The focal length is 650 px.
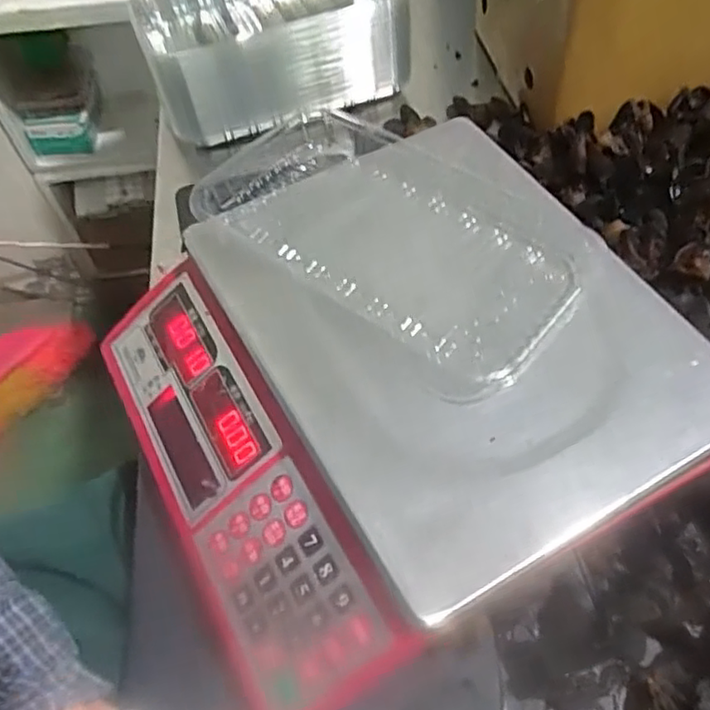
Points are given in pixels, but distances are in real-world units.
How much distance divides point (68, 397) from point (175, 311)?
3.512 feet

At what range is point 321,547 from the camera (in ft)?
1.10

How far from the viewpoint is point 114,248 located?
1414 millimetres

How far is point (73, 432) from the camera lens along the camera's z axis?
1.41 m

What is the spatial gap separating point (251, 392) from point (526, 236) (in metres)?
0.19

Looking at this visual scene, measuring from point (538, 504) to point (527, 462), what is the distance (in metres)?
0.02

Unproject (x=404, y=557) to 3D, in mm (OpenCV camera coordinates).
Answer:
(24, 96, 298)

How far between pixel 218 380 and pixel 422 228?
0.524 feet

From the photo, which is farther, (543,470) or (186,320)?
(186,320)

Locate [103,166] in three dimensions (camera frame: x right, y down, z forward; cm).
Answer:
(-47.3, -35.4, 130.2)

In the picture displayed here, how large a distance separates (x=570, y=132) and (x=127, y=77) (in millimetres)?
924

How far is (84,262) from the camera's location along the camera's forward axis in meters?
1.45

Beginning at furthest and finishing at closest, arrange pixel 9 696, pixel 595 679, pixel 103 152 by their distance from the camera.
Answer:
pixel 103 152 → pixel 595 679 → pixel 9 696

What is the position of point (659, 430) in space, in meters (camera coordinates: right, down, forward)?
(0.154, 0.038, 0.313)

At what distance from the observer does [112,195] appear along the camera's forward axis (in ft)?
4.45

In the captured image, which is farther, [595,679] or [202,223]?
[202,223]

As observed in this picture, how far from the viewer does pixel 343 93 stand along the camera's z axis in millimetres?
628

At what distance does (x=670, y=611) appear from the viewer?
35.0 centimetres

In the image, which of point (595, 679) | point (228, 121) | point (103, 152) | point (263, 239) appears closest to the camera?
point (595, 679)

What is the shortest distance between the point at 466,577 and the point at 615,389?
0.413 feet

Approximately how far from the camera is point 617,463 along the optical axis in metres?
0.31

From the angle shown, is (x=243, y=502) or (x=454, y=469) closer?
(x=454, y=469)

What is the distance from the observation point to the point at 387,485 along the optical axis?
0.33 meters
